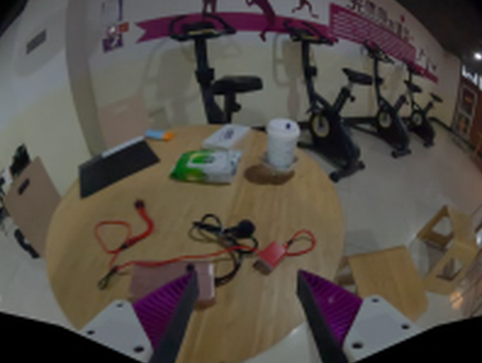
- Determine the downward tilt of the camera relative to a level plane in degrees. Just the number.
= 38
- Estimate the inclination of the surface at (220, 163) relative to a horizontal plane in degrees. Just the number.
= 5
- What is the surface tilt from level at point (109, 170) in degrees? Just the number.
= 4
